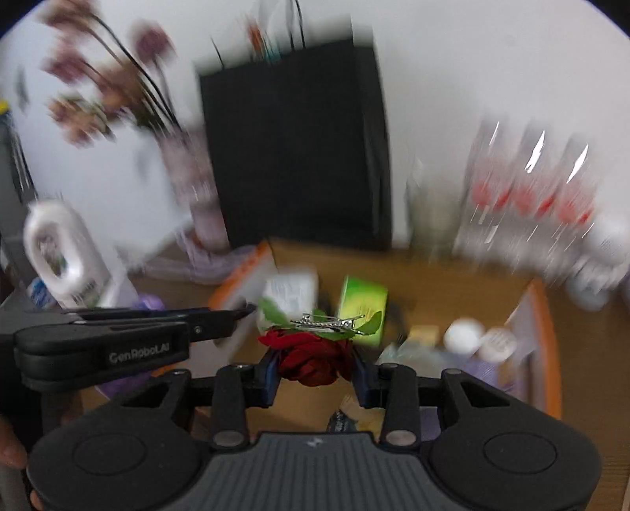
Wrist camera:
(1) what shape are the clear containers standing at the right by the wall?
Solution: tall, bottle-shaped
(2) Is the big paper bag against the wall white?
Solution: No, the big bag against the wall is black.
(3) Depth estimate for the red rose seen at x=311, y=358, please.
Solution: about 127 millimeters
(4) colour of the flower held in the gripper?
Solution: dark red
